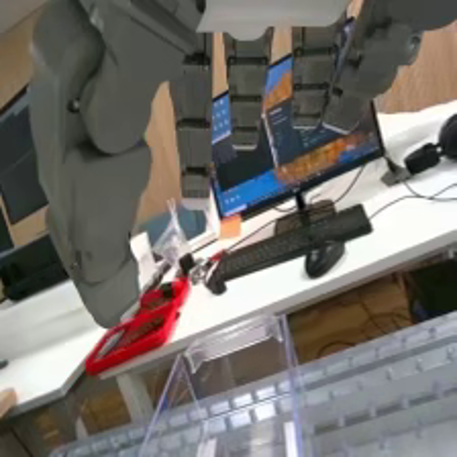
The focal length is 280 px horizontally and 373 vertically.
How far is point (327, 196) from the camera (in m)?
1.076
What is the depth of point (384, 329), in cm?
157.1
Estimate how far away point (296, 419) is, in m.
0.148
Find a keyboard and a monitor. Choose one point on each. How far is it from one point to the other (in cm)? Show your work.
Keyboard: pixel (353, 223), depth: about 70.0 cm
Monitor: pixel (286, 160), depth: about 91.1 cm
Gap in the image plane: about 20.3 cm
Depth gap = 91.1 - 70.0 = 21.1 cm
Straight-line distance = sqrt(gap in the image plane^2 + depth gap^2) = sqrt(20.3^2 + 21.1^2) = 29.3 cm
